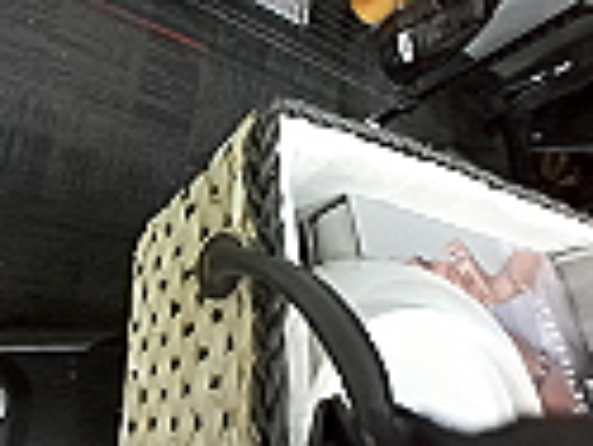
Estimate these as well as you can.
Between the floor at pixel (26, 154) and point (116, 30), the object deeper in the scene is point (116, 30).
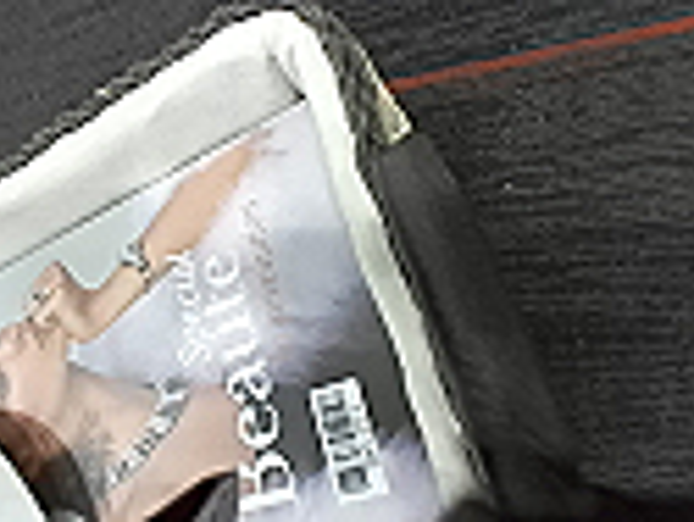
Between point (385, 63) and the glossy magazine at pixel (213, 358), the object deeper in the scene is point (385, 63).
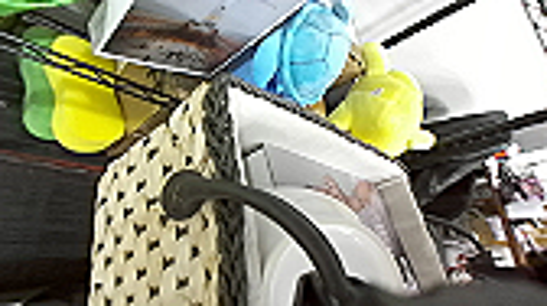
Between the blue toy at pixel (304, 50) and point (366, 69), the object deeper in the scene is point (366, 69).
